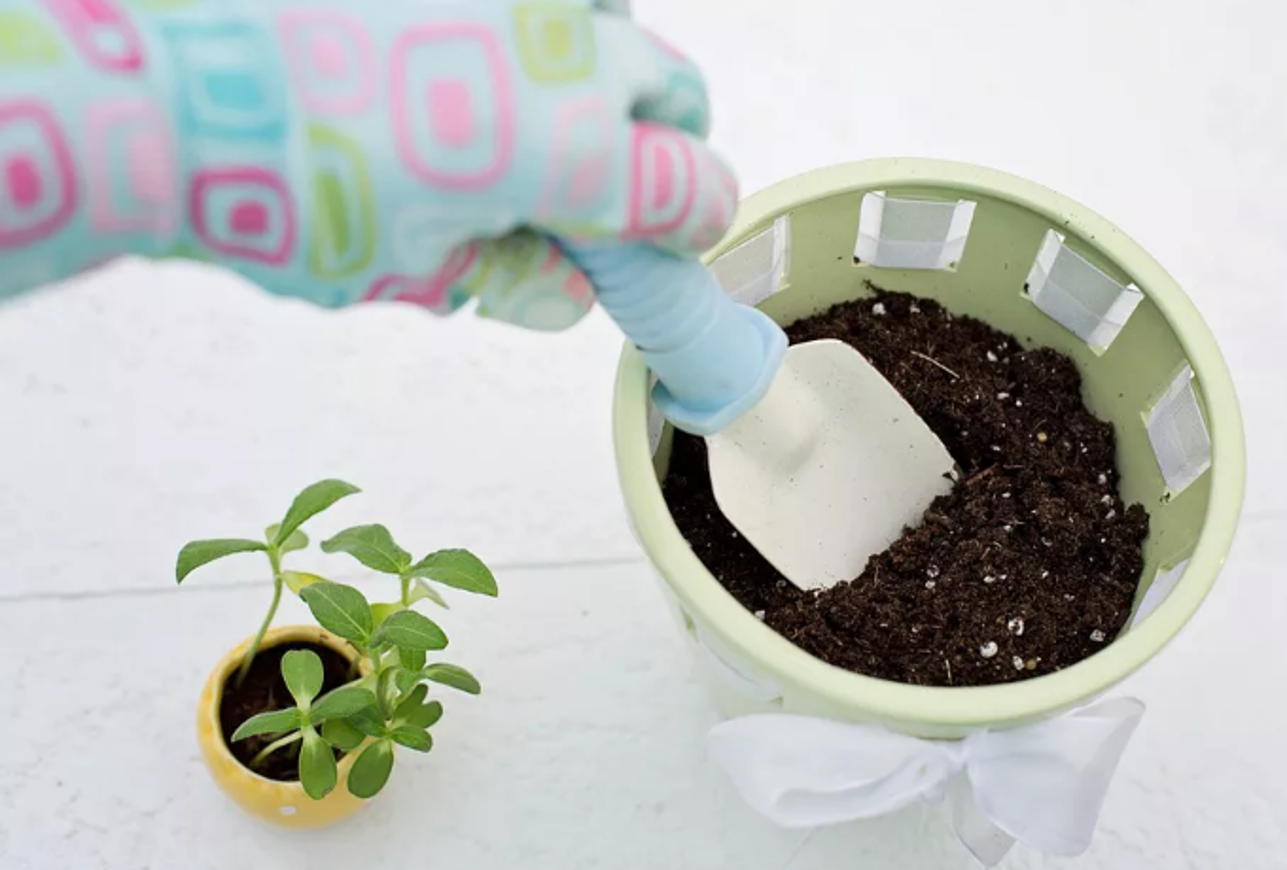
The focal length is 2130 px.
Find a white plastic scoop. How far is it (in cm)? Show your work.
Pixel: (776, 417)
Endpoints: (572, 250), (898, 534)
Size in the image = √((898 − 572)² + (534 − 250)²) = 432 px
Actual size ≈ 14.8 cm
Depth = focal length × actual size / size in the image = 2130 × 14.8 / 432 = 73.0 cm
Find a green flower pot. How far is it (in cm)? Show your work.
Pixel: (1022, 313)
Endpoints: (699, 642), (1153, 261)
Size in the image = √((1153 − 699)² + (642 − 261)²) = 593 px
Actual size ≈ 19.8 cm
Depth = focal length × actual size / size in the image = 2130 × 19.8 / 593 = 71.1 cm
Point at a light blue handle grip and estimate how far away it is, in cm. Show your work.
Pixel: (686, 333)
Endpoints: (600, 246), (756, 401)
Size in the image = √((756 − 600)² + (401 − 246)²) = 220 px
Actual size ≈ 6.4 cm
Depth = focal length × actual size / size in the image = 2130 × 6.4 / 220 = 62.0 cm
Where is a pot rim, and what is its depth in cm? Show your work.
Pixel: (898, 693)
Endpoints: (665, 579), (1227, 375)
Size in the image = √((1227 − 665)² + (579 − 375)²) = 598 px
Actual size ≈ 18.3 cm
Depth = focal length × actual size / size in the image = 2130 × 18.3 / 598 = 65.2 cm
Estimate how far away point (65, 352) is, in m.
0.89
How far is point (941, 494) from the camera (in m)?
0.76
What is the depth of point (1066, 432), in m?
0.75
